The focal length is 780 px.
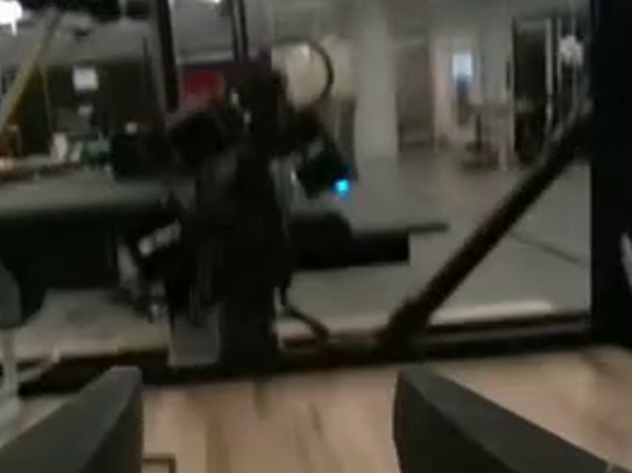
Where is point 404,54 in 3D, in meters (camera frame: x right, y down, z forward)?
(0.472, -1.012, 4.480)

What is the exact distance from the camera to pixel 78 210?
3.676 ft

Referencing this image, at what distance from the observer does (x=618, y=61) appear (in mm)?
769

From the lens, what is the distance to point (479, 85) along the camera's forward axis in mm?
4542

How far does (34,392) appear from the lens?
74.7cm

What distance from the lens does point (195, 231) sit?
0.665 metres

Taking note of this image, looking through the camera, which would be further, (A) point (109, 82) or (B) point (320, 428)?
(A) point (109, 82)

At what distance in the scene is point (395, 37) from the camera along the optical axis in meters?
4.463

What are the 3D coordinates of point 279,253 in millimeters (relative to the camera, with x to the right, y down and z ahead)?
(-37, 16, 751)

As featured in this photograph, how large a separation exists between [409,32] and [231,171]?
13.409 feet

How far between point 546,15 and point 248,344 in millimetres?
4193

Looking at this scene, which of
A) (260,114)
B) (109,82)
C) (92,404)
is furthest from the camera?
(109,82)

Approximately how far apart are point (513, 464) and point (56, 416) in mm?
48

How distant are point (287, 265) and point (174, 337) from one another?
0.514 ft

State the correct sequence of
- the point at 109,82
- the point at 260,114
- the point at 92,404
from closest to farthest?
the point at 92,404 < the point at 260,114 < the point at 109,82

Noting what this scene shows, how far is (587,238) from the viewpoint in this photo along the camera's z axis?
84.0 cm

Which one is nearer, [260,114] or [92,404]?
[92,404]

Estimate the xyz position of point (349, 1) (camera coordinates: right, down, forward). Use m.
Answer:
(0.166, -1.297, 4.410)

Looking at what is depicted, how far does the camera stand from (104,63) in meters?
3.458

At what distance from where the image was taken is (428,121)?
4.535 m

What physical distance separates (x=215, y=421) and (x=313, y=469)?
126 millimetres

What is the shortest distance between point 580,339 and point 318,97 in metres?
0.392

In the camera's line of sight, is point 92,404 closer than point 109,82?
Yes
